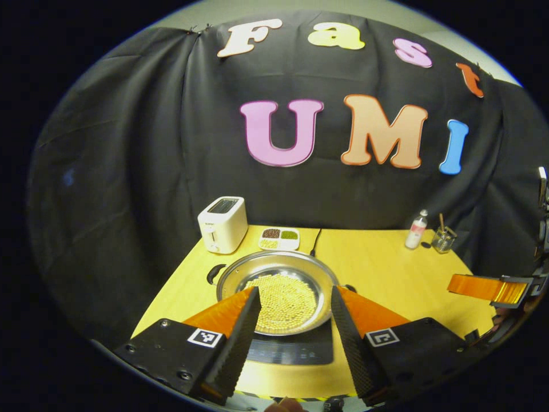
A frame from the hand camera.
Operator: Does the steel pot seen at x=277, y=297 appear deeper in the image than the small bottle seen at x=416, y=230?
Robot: Nope
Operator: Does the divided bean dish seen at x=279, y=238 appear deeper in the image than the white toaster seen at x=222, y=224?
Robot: Yep
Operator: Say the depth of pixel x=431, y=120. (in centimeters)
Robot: 44.4 cm
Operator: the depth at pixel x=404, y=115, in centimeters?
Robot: 47.0 cm
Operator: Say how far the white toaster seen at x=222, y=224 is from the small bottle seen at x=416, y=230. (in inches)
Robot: 27.8 in
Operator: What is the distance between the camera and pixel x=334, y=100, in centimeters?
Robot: 52.2 cm
